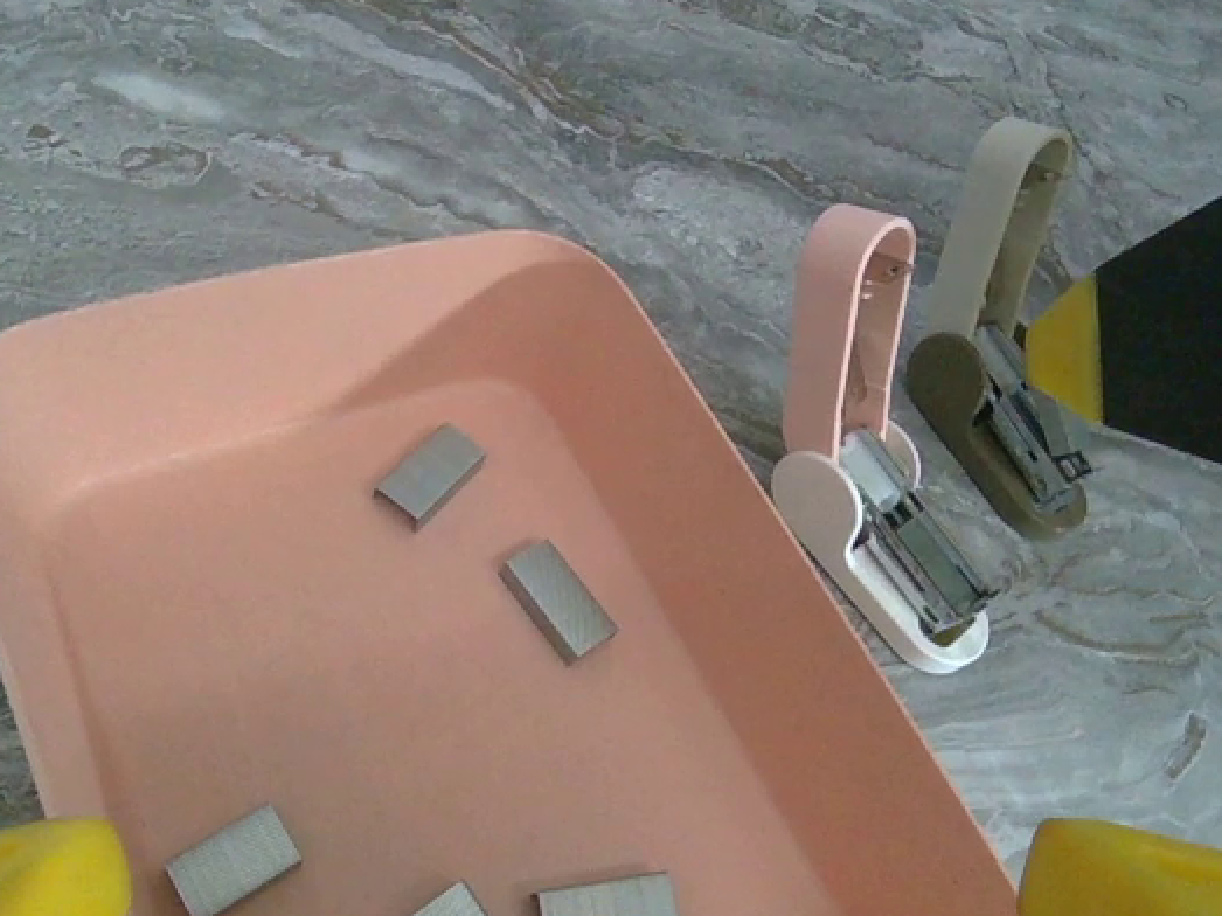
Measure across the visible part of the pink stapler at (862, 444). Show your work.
Physical size: about 10.6 cm
Edge pixels: (814, 227), (911, 665)
Apparent size = sqrt((911 - 814)^2 + (665 - 227)^2) = 449 px
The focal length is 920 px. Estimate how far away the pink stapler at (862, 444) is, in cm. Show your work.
Depth = focal length * physical size / apparent size = 920 * 10.6 / 449 = 21.7 cm
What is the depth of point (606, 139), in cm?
29.1
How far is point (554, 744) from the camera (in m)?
0.19
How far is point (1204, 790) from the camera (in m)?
0.23
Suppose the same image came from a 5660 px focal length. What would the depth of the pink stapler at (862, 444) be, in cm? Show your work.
Depth = focal length * physical size / apparent size = 5660 * 10.6 / 449 = 133.6 cm
